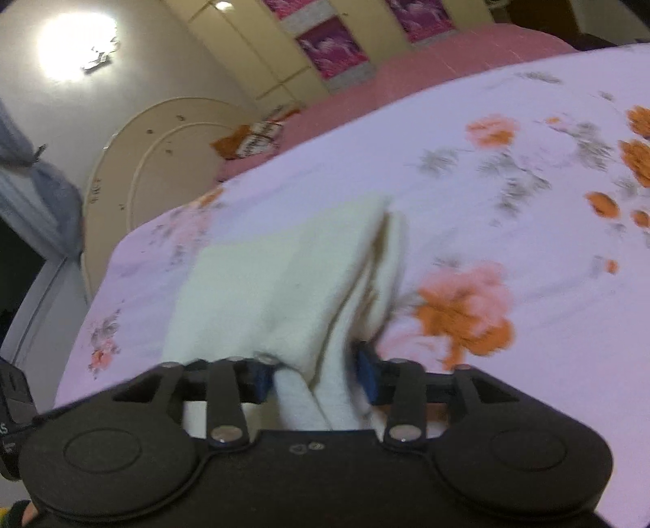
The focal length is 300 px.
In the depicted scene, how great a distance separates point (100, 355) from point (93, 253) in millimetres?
777

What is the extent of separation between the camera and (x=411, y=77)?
109.7 cm

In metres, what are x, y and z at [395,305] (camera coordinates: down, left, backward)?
(0.017, -0.044, -0.172)

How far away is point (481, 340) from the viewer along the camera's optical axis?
13.5 cm

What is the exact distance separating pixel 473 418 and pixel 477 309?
10.3 cm

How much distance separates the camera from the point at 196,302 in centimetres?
21.0

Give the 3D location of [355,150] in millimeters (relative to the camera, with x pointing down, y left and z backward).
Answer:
(-144, -42, -325)

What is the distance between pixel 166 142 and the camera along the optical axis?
1338 millimetres

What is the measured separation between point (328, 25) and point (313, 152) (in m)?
2.136

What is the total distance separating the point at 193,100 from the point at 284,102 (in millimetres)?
918

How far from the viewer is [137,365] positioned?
31.7cm

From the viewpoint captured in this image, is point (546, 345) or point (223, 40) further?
point (223, 40)

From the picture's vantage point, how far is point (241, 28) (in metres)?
1.710

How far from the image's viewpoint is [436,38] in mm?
1616

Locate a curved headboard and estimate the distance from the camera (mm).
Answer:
(134,163), 1157 mm

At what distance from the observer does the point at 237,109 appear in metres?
1.934

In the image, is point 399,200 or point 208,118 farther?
point 208,118

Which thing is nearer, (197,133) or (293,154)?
(293,154)
